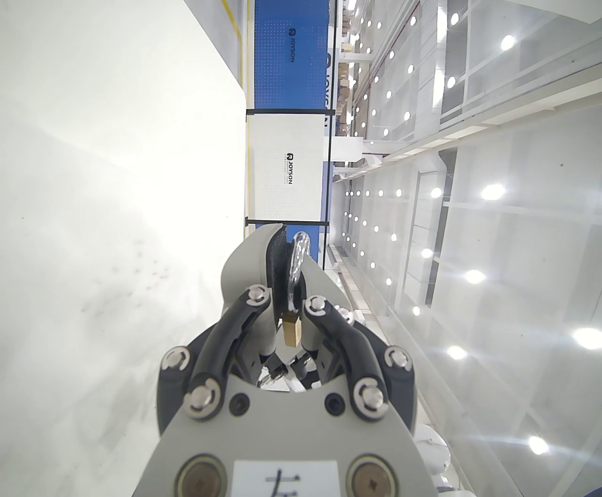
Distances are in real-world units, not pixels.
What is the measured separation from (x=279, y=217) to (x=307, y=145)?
1055mm

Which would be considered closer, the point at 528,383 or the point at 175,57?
the point at 175,57

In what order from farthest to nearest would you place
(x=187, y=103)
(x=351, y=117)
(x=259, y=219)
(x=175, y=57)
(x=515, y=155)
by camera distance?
1. (x=351, y=117)
2. (x=515, y=155)
3. (x=259, y=219)
4. (x=187, y=103)
5. (x=175, y=57)

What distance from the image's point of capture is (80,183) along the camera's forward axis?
165 millimetres

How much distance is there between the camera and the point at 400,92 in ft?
27.784

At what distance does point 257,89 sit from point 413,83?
26.718 feet

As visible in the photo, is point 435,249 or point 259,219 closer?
point 259,219

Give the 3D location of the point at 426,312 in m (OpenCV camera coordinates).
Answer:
(4.686, 2.205, 7.761)

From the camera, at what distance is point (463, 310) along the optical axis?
21.246ft

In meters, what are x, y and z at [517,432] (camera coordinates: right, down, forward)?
(5.168, 4.206, 4.512)

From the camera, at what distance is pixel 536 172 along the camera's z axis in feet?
16.052

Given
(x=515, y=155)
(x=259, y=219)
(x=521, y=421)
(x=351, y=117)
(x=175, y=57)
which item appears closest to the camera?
(x=175, y=57)

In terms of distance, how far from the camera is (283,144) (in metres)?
3.009

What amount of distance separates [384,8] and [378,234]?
9.095m

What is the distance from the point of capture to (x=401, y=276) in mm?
8905

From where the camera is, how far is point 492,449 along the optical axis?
16.316 ft

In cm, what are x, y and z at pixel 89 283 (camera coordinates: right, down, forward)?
(-17.0, 2.9, 18.0)

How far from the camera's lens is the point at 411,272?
8.612 meters

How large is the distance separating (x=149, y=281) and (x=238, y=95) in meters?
0.499

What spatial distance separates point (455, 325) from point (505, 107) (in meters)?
6.092

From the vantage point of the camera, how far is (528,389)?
15.043ft

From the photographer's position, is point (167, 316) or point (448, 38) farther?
point (448, 38)

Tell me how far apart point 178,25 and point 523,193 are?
776.5cm
